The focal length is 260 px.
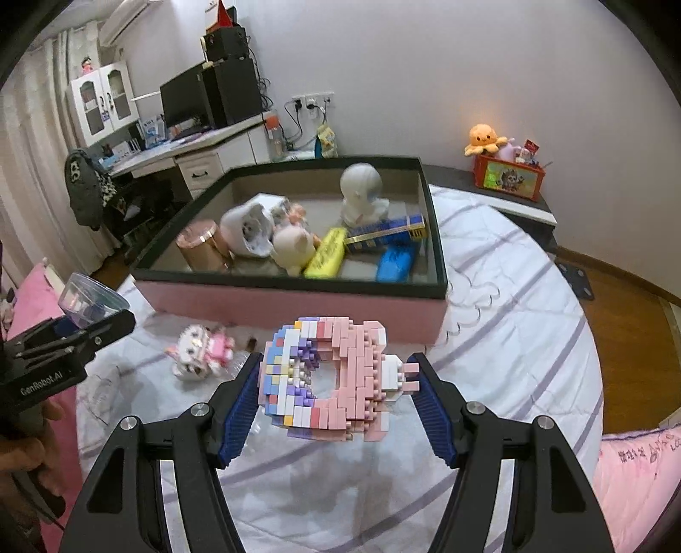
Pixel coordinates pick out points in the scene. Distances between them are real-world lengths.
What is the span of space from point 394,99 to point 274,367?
4.486ft

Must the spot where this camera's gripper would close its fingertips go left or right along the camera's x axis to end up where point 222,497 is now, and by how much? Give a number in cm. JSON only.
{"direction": "left", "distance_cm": 2.9}

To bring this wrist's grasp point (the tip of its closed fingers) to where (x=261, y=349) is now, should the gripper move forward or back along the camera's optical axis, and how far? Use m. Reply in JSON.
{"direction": "forward", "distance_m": 0.065}

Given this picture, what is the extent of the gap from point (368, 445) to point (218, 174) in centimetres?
124.7

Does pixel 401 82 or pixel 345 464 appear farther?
pixel 401 82

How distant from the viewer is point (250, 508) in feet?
0.365

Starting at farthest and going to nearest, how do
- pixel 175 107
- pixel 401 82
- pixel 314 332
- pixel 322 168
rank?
pixel 175 107 → pixel 401 82 → pixel 322 168 → pixel 314 332

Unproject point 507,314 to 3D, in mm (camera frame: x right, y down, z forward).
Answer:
(144, 19, 186)

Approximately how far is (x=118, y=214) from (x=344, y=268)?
1.890m

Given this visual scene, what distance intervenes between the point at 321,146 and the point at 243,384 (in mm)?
1299

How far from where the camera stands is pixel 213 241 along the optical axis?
0.748 ft

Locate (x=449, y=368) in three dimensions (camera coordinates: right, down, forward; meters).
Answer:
(0.079, 0.053, 0.165)

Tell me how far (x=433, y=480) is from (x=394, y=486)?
0.023 metres

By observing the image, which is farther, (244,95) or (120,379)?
(244,95)

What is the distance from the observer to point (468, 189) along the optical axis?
3.187ft

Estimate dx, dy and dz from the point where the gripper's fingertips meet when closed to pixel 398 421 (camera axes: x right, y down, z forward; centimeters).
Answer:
(3.8, 4.4, 1.7)

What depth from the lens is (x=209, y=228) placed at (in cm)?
22.8

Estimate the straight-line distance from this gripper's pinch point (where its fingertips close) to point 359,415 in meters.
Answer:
0.047

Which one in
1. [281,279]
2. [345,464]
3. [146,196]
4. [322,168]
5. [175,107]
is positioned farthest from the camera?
[146,196]

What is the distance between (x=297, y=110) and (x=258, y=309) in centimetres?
143.4

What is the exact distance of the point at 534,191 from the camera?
866 mm

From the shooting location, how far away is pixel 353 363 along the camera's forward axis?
95mm

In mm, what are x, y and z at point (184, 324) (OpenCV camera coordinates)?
(-145, 31, 220)

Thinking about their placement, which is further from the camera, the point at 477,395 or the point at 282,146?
the point at 282,146

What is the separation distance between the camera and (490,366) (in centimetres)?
15.9

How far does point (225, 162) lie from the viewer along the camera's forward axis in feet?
3.376

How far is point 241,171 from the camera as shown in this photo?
34.9 centimetres
